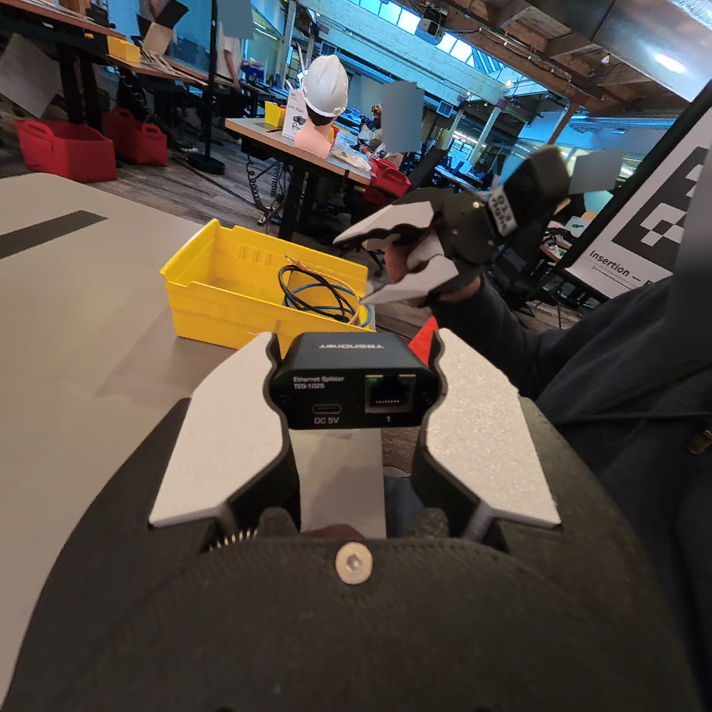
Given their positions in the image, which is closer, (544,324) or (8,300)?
(8,300)

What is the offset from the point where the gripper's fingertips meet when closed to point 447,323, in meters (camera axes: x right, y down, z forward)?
(0.123, -0.033, 0.260)

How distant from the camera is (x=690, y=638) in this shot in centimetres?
17.3

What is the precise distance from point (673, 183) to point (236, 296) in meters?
0.685

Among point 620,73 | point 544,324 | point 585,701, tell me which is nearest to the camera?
point 585,701

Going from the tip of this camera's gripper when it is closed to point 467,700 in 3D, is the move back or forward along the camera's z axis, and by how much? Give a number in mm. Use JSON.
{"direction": "back", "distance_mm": 106}

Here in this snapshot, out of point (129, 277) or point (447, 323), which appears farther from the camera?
point (129, 277)

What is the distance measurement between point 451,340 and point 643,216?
2.087ft

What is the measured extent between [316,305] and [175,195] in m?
2.648

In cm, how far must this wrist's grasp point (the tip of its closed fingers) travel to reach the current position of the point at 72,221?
69.0

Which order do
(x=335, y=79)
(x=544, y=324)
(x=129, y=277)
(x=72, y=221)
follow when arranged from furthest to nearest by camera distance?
(x=544, y=324)
(x=335, y=79)
(x=72, y=221)
(x=129, y=277)

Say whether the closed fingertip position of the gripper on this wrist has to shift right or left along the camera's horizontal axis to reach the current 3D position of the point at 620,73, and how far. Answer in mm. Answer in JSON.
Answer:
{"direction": "right", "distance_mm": 4271}

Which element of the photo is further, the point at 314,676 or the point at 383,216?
the point at 383,216

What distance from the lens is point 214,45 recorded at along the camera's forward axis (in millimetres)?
2695

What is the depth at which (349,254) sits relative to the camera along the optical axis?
2.839 meters

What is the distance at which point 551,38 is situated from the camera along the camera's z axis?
4994mm

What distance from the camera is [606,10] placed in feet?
9.569

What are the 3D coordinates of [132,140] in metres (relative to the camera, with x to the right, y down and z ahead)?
(-1.934, -1.869, 2.590)

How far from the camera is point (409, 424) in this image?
101 mm

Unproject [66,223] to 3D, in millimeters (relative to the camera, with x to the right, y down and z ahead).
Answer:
(-511, -234, 529)

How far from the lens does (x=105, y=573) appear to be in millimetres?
51

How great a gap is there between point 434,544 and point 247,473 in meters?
0.041

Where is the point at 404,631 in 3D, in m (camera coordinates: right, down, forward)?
(0.007, 0.039, 0.042)

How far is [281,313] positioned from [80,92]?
134.87 inches

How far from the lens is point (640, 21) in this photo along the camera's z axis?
294.5 cm

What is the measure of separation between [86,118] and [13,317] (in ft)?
11.041

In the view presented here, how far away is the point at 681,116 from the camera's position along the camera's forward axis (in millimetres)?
455
